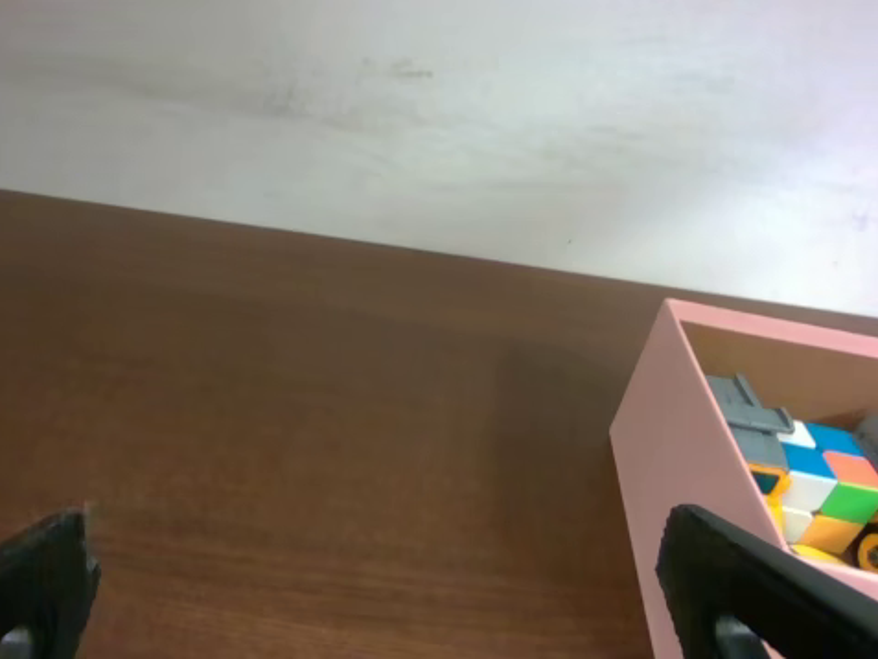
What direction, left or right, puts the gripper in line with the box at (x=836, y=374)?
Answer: Right.
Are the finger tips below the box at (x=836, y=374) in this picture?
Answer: Yes.
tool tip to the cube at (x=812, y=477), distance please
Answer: 0.308 metres.
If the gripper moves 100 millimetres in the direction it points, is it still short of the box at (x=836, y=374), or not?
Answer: Yes.
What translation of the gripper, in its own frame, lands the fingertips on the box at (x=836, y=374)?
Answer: 0.265 metres right, 0.103 metres down and 0.228 metres forward.
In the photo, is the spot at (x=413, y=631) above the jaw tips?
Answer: No.
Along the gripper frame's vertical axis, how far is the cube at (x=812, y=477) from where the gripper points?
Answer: 0.130 metres down.
